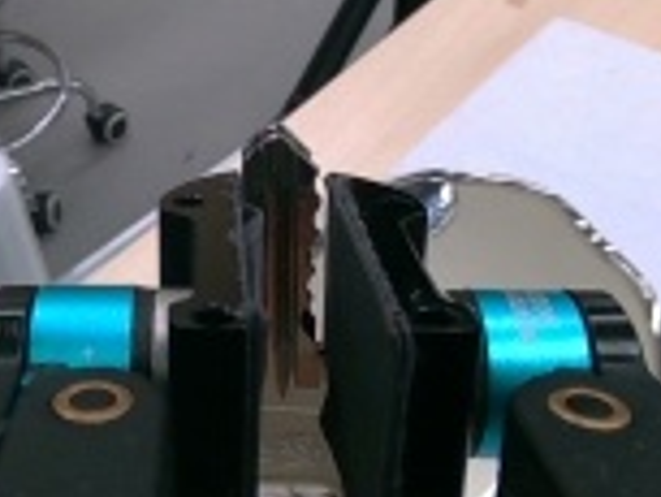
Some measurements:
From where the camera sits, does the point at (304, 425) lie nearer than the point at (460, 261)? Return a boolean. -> True
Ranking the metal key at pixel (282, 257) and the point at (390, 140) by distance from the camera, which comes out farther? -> The point at (390, 140)
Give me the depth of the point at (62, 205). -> 138 cm
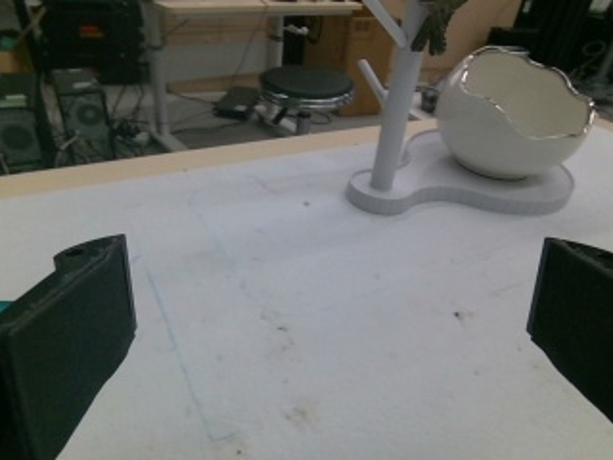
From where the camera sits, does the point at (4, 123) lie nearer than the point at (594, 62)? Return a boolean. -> True
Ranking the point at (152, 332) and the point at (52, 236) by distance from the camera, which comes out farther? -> The point at (52, 236)
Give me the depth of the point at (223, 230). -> 32 cm
